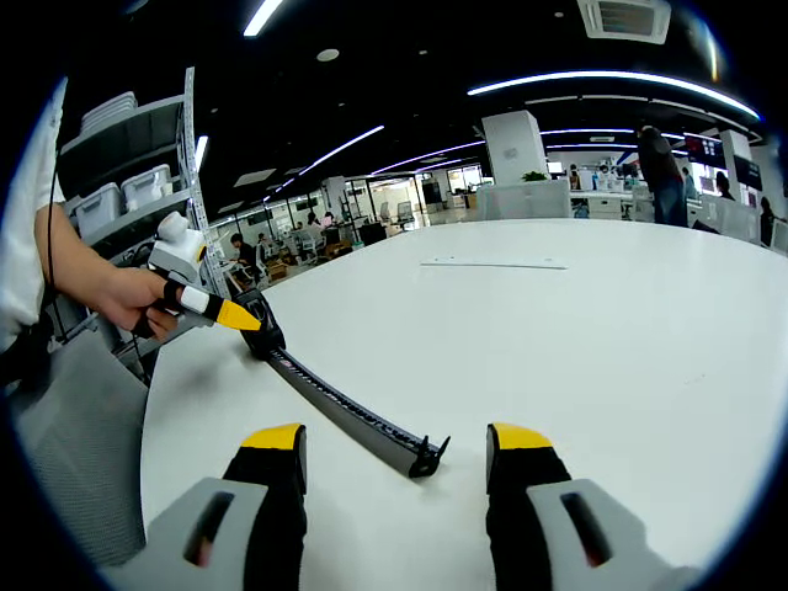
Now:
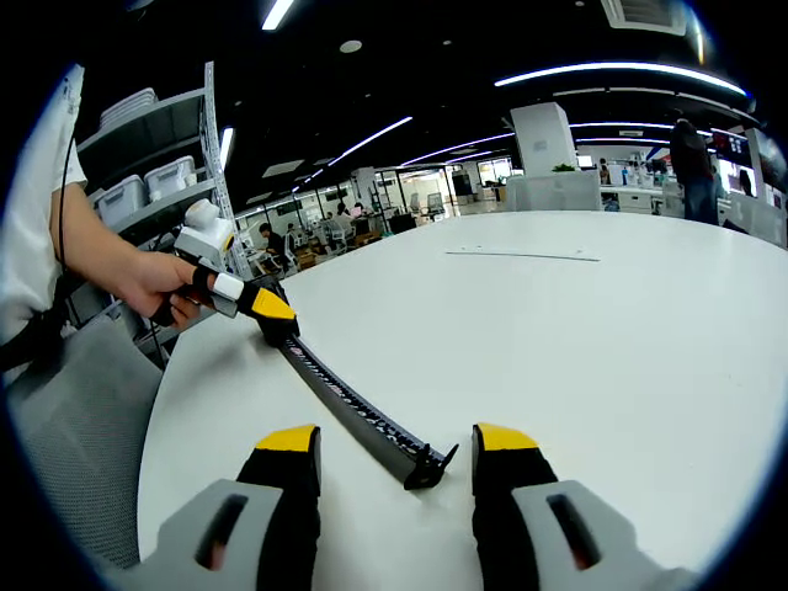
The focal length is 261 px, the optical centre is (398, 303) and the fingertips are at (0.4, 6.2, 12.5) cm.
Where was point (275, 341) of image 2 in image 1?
[262, 354]
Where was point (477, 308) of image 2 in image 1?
[454, 317]
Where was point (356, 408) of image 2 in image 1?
[353, 413]
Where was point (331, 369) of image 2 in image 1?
[324, 380]
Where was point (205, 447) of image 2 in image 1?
[204, 457]
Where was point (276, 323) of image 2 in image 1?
[260, 335]
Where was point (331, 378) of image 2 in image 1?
[325, 388]
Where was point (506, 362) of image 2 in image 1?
[487, 366]
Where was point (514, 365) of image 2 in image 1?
[494, 368]
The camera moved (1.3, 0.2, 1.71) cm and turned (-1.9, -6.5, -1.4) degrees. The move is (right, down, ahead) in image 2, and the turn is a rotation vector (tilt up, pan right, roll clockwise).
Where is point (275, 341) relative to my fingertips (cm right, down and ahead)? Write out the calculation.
Same point in image 1: (262, 354)
Lens distortion: too large to triangulate
Depth ≈ 28.7 cm
Right of the camera ≈ -14.8 cm
Down from the camera ≈ 4.6 cm
Offset = (right, down, depth) − fingertips = (-14.8, 4.6, 28.7) − (0.4, 6.2, 12.5) = (-15.2, -1.6, 16.2) cm
Between the fingers? no
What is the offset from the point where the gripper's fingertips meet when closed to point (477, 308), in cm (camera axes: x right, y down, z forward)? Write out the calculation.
Same point in image 1: (454, 317)
Lens distortion: small
Without the rotation = (454, 317) rotated by (1.9, 6.5, 1.4) degrees = (486, 310)
Parallax in x = 486 − 477 = 9 px, too small to triangulate
Depth ≈ 26.5 cm
Right of the camera ≈ 8.2 cm
Down from the camera ≈ 0.6 cm
Offset = (right, down, depth) − fingertips = (8.2, 0.6, 26.5) − (0.4, 6.2, 12.5) = (7.8, -5.6, 14.0) cm
Between the fingers? no
